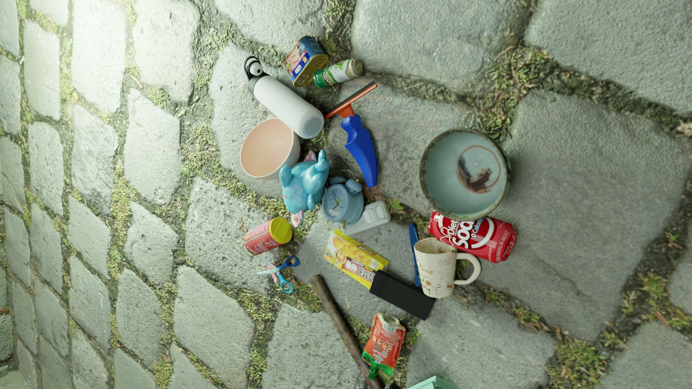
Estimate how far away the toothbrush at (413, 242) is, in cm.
101.5
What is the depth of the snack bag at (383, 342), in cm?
108.6
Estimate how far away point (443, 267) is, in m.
0.911
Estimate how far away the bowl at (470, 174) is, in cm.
86.2
